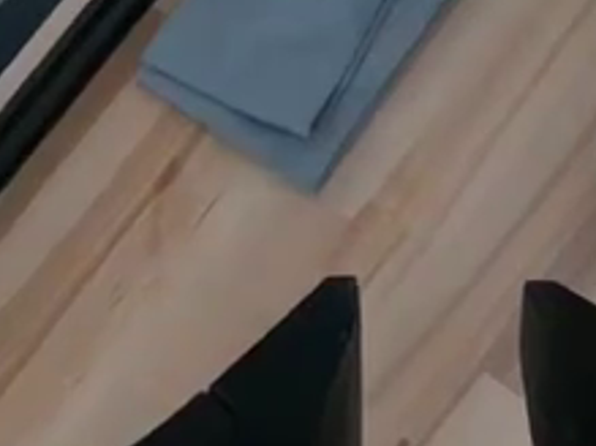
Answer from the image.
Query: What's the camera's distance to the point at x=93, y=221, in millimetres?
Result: 462 mm
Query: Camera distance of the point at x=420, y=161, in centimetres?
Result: 45 cm
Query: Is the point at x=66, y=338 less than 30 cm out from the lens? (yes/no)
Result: no
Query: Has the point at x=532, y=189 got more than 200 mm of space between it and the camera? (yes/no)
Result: yes
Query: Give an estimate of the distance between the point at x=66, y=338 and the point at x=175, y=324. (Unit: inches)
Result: 2 in
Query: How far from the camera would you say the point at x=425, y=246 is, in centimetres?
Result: 44 cm
